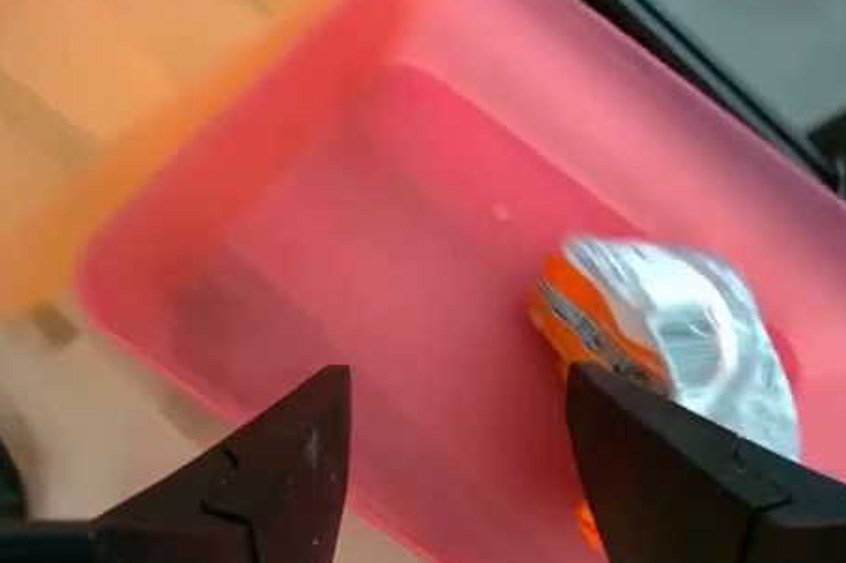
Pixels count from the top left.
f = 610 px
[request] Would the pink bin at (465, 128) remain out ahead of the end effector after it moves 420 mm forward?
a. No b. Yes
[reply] a.
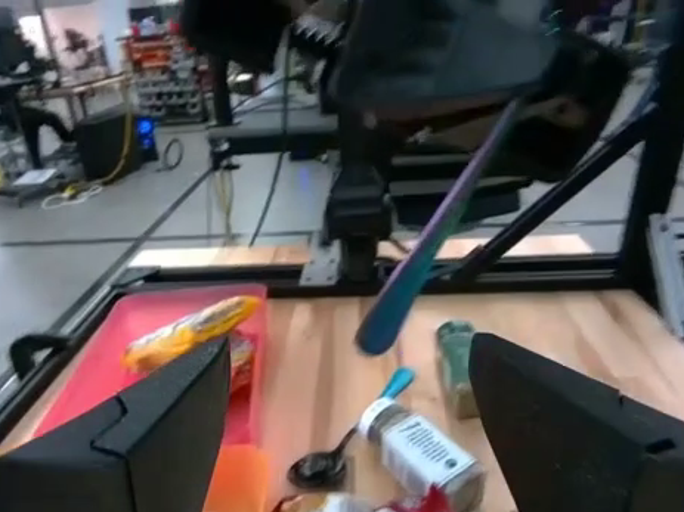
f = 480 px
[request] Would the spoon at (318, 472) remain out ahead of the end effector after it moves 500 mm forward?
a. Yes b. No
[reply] b.
